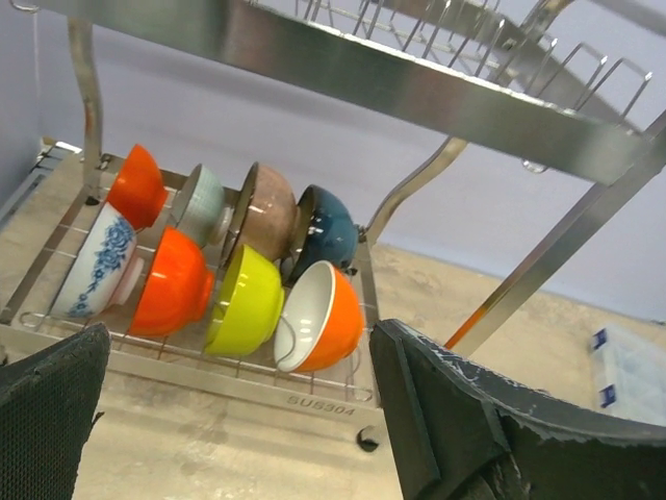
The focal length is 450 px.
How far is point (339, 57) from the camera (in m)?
0.212
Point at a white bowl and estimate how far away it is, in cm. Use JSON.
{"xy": [103, 260], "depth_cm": 38.0}
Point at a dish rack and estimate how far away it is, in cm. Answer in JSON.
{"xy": [385, 57], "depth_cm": 21.1}
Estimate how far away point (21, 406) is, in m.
0.090
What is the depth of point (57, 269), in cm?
49.2
